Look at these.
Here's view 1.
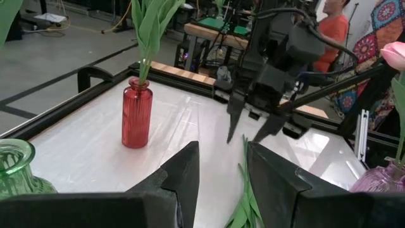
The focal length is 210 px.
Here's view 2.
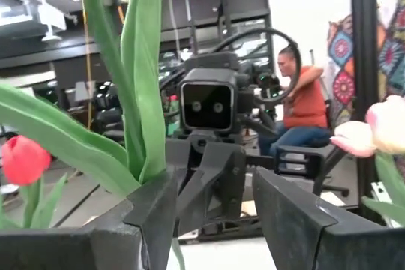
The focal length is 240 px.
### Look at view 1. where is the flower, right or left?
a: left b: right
b: right

